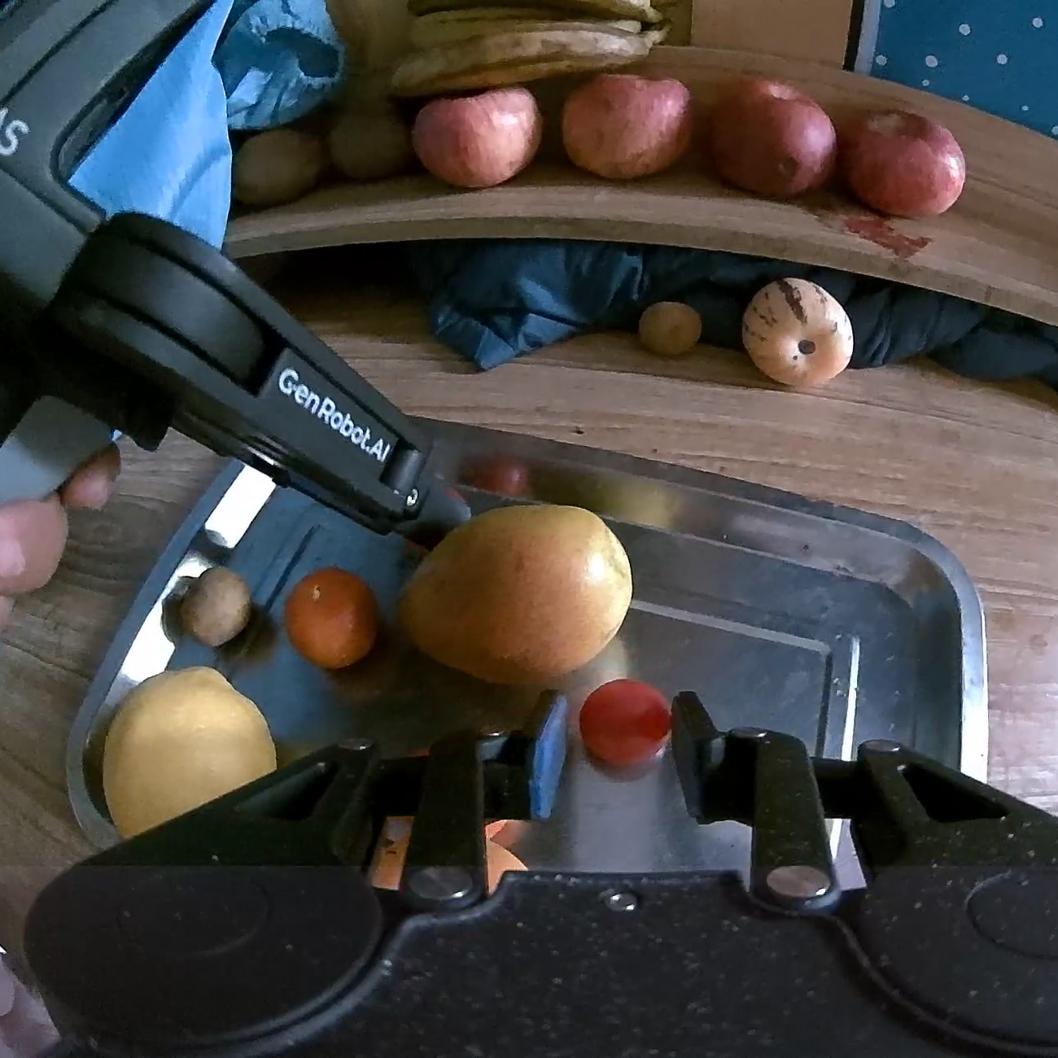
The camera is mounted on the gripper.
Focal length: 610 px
The yellow fruit @ <525, 592> has a width of 6.7 centimeters.
The yellow fruit @ <525, 592> and the metal tray @ <819, 622> are 10.5 centimeters apart.
Depth-wise, of the metal tray and the yellow fruit @ <525, 592>, the nearer is the yellow fruit.
